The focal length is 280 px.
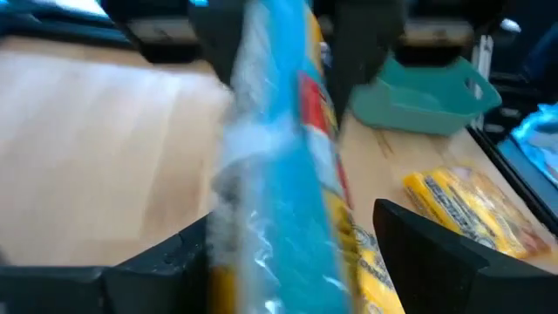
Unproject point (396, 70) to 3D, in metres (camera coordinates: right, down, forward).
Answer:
(0.202, -0.158, 0.494)

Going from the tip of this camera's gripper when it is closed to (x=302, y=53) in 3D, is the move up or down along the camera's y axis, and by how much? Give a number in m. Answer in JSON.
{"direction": "up", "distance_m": 0.050}

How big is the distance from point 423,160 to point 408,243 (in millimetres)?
353

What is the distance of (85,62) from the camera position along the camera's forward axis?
0.392 metres

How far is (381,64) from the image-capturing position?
0.148 metres

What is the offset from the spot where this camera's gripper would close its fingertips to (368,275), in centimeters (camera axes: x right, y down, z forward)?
(6.0, 7.4, 11.8)

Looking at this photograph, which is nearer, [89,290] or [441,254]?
[89,290]

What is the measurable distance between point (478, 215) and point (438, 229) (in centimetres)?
27.6

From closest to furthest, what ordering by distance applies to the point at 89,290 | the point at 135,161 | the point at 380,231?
1. the point at 89,290
2. the point at 380,231
3. the point at 135,161

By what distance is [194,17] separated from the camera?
0.400 ft

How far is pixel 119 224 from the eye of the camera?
0.248 metres

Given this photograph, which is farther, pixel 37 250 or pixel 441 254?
pixel 37 250

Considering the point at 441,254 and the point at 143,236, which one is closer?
the point at 441,254

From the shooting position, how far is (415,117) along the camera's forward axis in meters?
0.403

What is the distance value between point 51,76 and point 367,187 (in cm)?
42.4

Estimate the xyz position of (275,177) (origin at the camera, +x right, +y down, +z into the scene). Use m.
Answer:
(-0.001, 0.004, 0.062)

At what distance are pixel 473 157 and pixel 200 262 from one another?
47.8 centimetres

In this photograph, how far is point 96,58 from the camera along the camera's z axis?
1.317 ft

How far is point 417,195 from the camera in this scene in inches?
12.68

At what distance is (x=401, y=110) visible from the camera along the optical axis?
39.3 cm

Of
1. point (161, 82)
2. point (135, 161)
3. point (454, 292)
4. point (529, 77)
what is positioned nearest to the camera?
point (454, 292)

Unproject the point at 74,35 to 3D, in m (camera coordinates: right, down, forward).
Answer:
(-0.303, -0.182, 0.408)

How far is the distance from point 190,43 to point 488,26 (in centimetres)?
15.6

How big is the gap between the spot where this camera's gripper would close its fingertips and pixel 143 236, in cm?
19.5

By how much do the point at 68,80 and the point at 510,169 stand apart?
631mm

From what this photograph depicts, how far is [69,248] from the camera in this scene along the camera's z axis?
22.7cm

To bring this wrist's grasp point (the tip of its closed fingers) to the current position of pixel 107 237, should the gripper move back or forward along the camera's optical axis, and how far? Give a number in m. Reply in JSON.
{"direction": "forward", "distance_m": 0.129}
